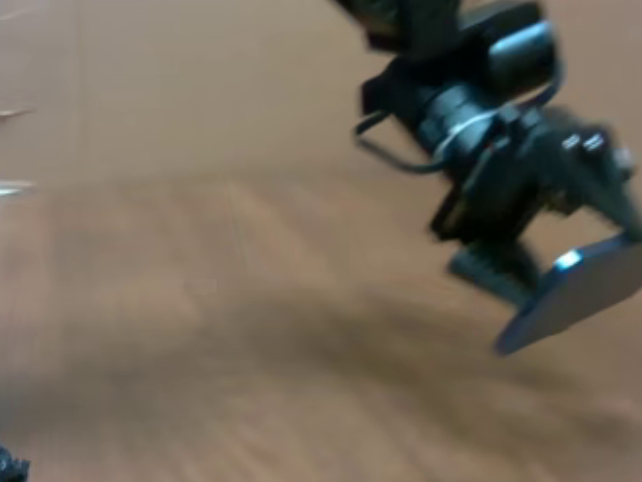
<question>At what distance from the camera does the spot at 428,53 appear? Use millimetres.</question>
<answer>393 millimetres</answer>
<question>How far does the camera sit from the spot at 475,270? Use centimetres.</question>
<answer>40.0 centimetres</answer>
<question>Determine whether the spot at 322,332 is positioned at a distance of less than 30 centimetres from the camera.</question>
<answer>no</answer>
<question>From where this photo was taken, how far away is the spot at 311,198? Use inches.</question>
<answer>38.7 inches</answer>
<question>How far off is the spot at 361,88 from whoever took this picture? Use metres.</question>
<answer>0.448 metres</answer>
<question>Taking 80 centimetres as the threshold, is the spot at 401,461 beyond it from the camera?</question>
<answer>no</answer>
